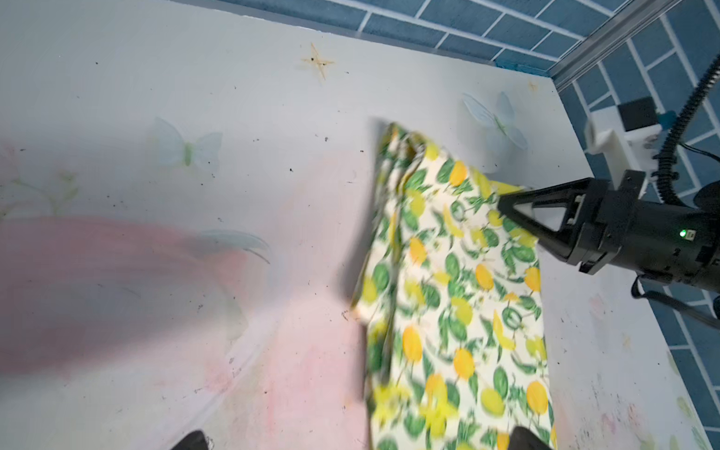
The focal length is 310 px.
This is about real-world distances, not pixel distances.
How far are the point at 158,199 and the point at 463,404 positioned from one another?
261 millimetres

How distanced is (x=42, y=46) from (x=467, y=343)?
0.345m

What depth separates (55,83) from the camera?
0.187 meters

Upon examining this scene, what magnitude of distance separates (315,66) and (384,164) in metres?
0.102

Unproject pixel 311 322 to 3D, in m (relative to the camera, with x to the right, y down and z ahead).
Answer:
(-0.034, 0.064, 0.210)

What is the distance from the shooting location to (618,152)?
0.924 feet

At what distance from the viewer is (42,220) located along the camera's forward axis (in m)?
0.160

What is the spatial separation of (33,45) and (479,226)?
1.105ft

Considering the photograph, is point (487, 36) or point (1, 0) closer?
point (1, 0)

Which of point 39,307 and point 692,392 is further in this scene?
point 692,392

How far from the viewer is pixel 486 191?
0.308 meters

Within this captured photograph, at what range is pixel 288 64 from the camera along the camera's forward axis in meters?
0.278

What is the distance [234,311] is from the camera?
0.621 ft

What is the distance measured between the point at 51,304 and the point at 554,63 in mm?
728

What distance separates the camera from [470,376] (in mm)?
253

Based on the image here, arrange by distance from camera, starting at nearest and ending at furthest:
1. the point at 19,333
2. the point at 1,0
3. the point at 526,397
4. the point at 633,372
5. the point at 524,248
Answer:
1. the point at 19,333
2. the point at 1,0
3. the point at 526,397
4. the point at 524,248
5. the point at 633,372

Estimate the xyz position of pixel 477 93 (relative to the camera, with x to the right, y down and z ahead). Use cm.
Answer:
(15.3, -15.6, 42.3)

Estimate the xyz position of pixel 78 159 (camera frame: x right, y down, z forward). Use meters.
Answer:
(-0.158, -0.034, 0.178)

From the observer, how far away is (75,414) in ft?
0.458

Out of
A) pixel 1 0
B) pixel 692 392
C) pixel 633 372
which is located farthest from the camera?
pixel 692 392

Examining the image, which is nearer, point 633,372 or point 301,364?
point 301,364

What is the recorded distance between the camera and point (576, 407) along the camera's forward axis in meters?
0.324

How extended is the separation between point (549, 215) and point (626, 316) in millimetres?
297
